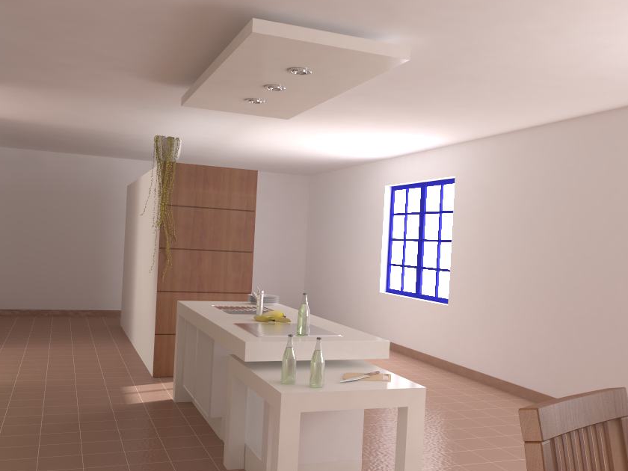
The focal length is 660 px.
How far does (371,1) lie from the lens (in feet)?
10.6

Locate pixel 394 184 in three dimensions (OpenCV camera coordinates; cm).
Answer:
(105, -67, 866)

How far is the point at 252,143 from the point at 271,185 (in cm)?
335

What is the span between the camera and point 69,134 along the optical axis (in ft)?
27.4

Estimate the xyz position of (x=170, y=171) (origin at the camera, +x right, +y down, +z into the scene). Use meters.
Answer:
(-1.33, -0.59, 6.21)

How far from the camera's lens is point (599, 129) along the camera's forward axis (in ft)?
17.4

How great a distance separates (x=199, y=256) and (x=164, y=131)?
1.99 metres

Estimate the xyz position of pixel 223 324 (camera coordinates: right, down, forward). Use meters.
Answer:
(-0.54, 0.54, 4.00)

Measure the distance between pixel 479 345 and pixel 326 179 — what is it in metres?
4.97

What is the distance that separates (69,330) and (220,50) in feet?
19.1

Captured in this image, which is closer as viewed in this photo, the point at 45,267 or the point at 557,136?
the point at 557,136

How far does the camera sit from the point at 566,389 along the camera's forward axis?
216 inches

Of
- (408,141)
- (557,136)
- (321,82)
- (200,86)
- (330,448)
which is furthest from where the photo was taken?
(408,141)

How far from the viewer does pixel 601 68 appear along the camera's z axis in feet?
13.4

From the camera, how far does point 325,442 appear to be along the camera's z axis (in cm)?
352

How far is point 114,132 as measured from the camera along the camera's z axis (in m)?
7.95

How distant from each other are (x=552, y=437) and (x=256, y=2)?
279 centimetres

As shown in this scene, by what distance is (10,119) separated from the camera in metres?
7.46

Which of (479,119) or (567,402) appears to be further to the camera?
(479,119)

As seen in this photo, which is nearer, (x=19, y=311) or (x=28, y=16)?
(x=28, y=16)

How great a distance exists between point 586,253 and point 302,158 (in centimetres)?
483

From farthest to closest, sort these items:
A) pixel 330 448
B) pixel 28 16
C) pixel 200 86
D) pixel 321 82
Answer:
pixel 200 86 > pixel 321 82 > pixel 28 16 > pixel 330 448

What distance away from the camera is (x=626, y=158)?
16.5 feet
